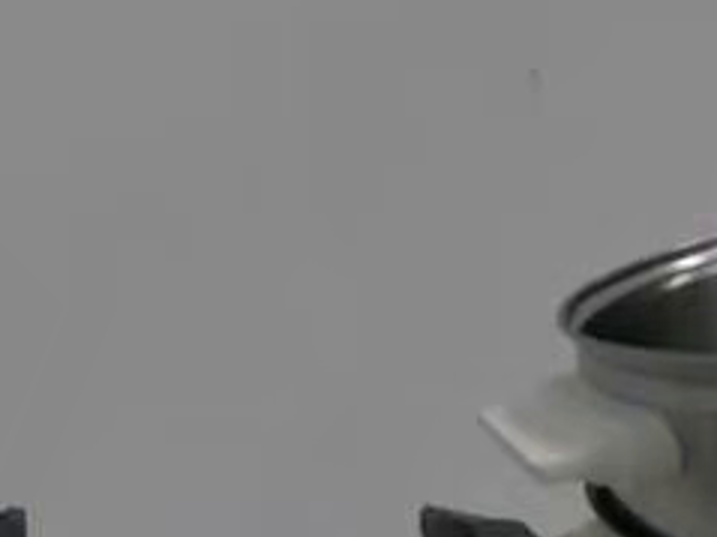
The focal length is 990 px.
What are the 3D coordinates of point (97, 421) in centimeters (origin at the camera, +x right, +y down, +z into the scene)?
(-18.9, 11.0, 69.0)

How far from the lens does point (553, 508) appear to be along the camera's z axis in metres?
0.712

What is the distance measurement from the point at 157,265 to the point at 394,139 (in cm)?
18.3

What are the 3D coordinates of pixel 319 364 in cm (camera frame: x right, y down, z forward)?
(-3.0, 6.7, 69.3)

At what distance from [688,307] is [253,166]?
1.030ft

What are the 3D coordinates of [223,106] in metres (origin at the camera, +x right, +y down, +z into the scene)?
(-0.094, -0.110, 0.673)

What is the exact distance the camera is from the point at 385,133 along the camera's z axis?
26.76 inches

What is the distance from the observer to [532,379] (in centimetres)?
70.1

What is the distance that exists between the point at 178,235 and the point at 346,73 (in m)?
0.158

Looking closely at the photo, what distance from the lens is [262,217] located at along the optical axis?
0.682 metres

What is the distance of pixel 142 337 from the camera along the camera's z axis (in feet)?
2.250

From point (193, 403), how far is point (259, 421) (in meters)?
0.048

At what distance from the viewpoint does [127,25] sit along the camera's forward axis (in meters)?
0.664

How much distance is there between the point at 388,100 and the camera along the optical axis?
678 millimetres

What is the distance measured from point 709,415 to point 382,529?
1.405 ft

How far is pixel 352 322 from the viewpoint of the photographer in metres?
0.692

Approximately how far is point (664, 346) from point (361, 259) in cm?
27.3

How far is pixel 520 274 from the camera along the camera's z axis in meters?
0.694
